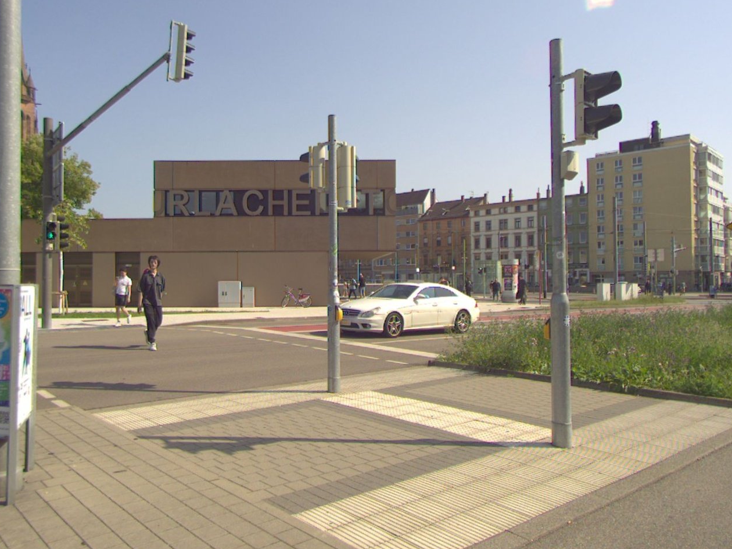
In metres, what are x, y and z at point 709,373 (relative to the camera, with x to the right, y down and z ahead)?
(4.50, 1.26, 8.16)

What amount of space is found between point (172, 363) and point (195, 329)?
544cm

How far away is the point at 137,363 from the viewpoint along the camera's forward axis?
28.9ft

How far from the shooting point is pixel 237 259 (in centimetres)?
2970

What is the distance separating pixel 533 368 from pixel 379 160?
2288cm

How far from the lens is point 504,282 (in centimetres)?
3936

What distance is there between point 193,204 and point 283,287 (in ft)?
20.9

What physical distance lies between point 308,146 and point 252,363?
12.3ft

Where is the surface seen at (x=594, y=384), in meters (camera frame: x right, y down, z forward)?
(3.06, 1.44, 8.18)

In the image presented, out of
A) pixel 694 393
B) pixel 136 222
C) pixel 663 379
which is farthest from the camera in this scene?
pixel 136 222

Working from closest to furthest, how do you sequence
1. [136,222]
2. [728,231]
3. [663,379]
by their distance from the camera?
[663,379] < [728,231] < [136,222]

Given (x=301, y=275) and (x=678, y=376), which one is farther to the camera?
(x=301, y=275)

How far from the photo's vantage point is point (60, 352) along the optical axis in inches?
390

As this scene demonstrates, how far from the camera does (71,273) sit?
1143 inches

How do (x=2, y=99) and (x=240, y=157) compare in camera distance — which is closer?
(x=2, y=99)

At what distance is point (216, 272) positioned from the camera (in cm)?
2958

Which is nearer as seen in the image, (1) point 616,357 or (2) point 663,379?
(2) point 663,379

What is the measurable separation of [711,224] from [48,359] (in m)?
12.4

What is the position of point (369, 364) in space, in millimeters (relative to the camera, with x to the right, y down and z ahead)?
(39, 1446, 9660)

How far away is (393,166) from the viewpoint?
30853mm

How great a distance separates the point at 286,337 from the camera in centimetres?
1315

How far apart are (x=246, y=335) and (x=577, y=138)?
991 centimetres

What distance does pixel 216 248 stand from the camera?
29.6 metres
